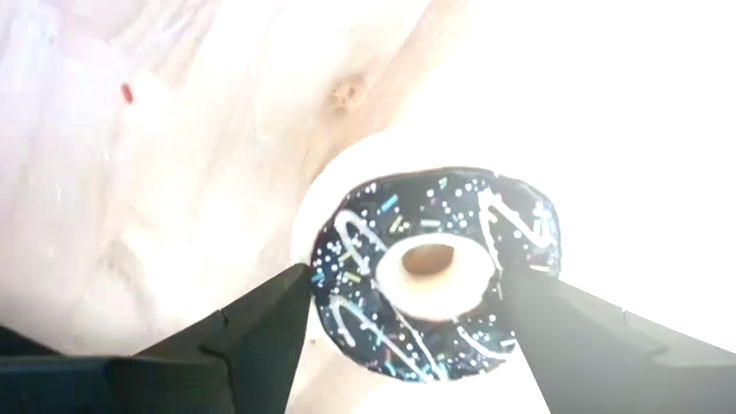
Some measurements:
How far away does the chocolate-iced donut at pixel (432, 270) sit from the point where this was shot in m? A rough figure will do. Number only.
0.11
